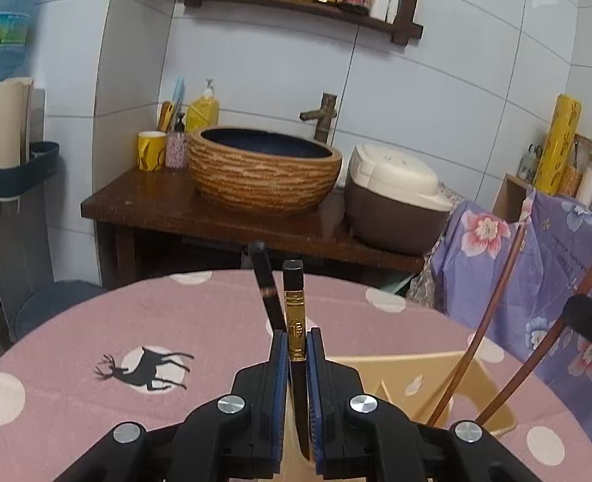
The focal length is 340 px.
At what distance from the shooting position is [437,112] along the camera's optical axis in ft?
3.37

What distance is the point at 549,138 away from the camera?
2.863 ft

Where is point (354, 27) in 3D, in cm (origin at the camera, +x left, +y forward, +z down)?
(-18.3, 90.5, -67.7)

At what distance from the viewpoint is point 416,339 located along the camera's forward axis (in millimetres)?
460

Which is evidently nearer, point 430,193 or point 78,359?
point 78,359

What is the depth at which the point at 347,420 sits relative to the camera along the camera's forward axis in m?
0.07

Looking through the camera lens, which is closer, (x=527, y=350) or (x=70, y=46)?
(x=70, y=46)

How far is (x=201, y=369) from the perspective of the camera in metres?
0.34

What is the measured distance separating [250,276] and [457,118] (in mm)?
947

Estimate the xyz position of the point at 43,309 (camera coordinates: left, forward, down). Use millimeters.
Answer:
(625, 652, 163)

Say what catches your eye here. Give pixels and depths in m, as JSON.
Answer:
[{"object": "woven-look basin", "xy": [263, 170], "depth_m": 0.670}, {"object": "brown chopsticks", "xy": [488, 319], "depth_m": 0.208}, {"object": "rice cooker", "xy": [389, 197], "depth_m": 0.641}, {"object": "beige perforated utensil basket", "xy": [411, 361], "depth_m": 0.201}, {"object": "dark wooden counter", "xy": [164, 208], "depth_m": 0.696}, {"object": "pink dotted table", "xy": [76, 407], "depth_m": 0.251}]

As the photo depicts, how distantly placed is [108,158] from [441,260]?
853 mm

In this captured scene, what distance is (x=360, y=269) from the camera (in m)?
0.78

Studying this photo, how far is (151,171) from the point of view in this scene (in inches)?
35.43

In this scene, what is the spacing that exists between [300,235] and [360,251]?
0.432 ft

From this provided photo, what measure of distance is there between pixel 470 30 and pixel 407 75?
1.015 ft

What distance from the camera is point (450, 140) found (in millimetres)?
1070
